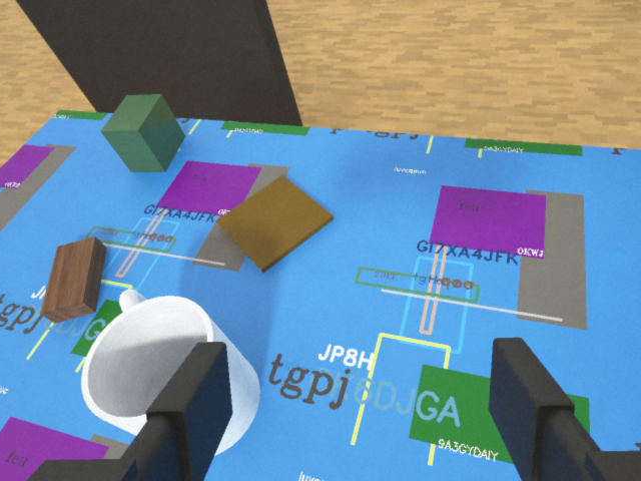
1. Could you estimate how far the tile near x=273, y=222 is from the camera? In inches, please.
Maybe 14.7 inches.
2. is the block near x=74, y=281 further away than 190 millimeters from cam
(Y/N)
Y
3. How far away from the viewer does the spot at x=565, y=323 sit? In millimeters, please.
Close to 275 millimeters.
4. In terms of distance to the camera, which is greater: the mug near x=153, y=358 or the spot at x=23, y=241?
That would be the spot at x=23, y=241.
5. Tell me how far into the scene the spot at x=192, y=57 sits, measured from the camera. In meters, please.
About 1.540 meters.
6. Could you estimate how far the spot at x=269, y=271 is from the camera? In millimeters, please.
The spot at x=269, y=271 sits about 351 millimeters away.
